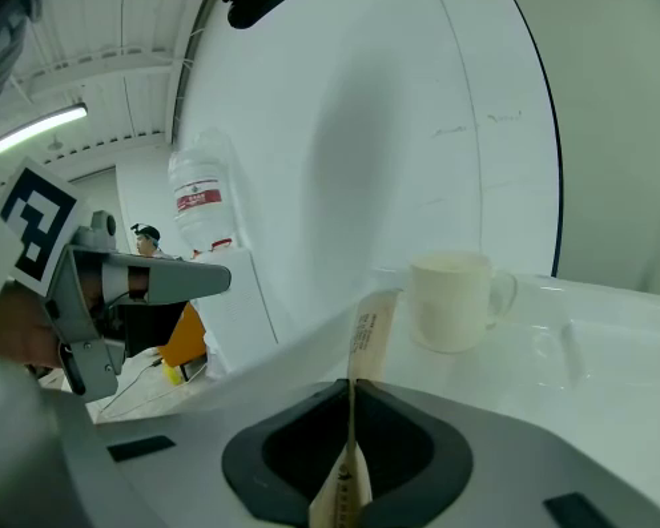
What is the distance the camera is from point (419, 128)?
242mm

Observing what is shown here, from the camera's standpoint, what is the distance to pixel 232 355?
92.6cm

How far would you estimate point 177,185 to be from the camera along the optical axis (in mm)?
766

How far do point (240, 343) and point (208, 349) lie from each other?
0.45 meters

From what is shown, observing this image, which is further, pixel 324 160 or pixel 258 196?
pixel 258 196

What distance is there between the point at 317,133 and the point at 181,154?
764 millimetres

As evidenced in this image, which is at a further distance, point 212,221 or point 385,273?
point 212,221

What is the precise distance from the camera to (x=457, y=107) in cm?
19.6

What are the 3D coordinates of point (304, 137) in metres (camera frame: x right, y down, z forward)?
(-0.064, -0.292, 0.430)

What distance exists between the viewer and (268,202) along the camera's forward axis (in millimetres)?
644

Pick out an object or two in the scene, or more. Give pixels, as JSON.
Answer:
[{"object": "packet", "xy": [369, 334]}]

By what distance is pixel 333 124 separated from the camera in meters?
0.36

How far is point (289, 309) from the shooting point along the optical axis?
754 mm

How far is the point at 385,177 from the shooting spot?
1.009 feet

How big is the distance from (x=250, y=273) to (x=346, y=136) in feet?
2.48

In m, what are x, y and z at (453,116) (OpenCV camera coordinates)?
(0.154, -0.197, 0.204)

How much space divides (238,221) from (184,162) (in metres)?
0.37

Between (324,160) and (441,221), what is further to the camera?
(324,160)
